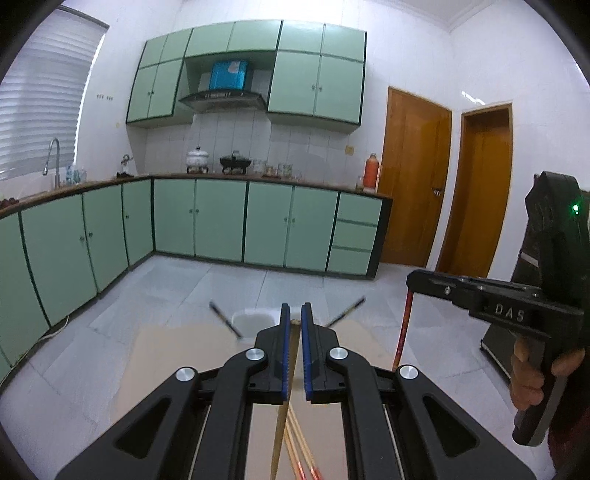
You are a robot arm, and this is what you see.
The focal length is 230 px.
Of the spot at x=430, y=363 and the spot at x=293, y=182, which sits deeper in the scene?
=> Of the spot at x=430, y=363 and the spot at x=293, y=182, the more remote from the camera is the spot at x=293, y=182.
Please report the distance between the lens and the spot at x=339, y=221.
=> The spot at x=339, y=221 appears at a camera distance of 1.81 m.
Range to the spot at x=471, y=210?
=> Along the camera's viewing axis, the spot at x=471, y=210 is 1.93 m out.
